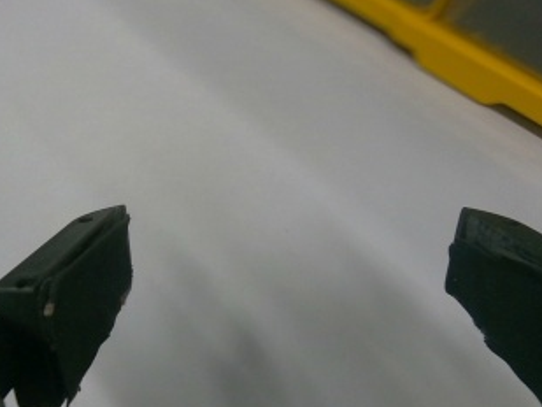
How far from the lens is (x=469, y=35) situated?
0.797 ft

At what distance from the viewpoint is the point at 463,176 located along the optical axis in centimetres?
21.5

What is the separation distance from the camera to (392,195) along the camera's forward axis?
0.202m

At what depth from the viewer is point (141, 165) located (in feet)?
0.625

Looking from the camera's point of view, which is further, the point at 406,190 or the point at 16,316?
the point at 406,190

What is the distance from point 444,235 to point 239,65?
15.5 centimetres

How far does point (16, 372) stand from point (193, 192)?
0.128m

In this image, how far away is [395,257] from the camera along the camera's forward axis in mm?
183

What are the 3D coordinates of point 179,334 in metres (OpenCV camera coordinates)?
(-0.037, 0.052, 0.151)

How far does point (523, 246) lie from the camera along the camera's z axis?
0.231ft

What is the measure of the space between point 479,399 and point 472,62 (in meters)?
0.190

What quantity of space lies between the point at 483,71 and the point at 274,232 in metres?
0.169

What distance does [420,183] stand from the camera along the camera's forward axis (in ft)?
0.685

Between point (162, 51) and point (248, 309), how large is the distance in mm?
173

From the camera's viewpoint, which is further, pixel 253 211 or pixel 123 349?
pixel 253 211

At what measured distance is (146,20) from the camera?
0.834ft

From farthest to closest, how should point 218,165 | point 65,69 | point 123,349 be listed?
point 65,69, point 218,165, point 123,349

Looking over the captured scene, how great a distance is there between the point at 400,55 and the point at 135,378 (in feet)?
0.835

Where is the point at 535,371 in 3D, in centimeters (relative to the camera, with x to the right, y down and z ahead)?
(4.5, 2.9, 6.7)

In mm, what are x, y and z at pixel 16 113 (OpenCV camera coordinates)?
(-137, -49, 198)

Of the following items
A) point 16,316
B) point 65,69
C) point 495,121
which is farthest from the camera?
point 495,121

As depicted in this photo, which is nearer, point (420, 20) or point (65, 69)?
point (65, 69)

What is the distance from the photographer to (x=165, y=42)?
9.59 inches
